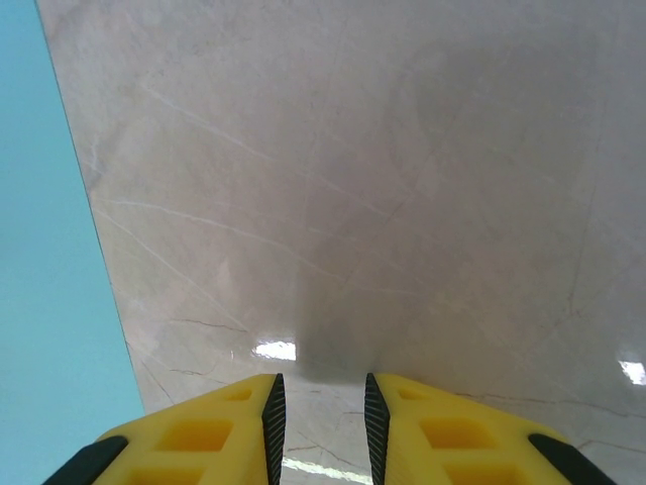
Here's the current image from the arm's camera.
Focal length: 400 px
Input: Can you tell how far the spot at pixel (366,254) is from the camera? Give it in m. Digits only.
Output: 0.083
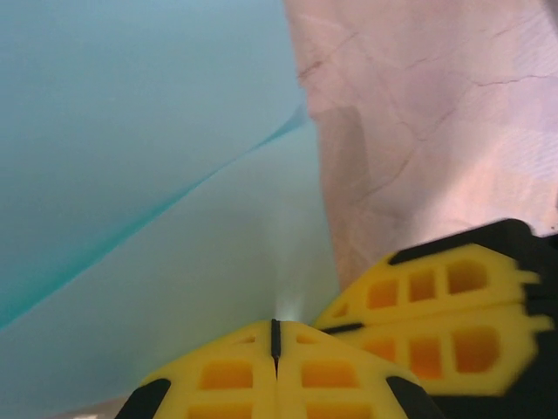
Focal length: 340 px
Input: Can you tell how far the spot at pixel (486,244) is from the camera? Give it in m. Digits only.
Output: 0.090
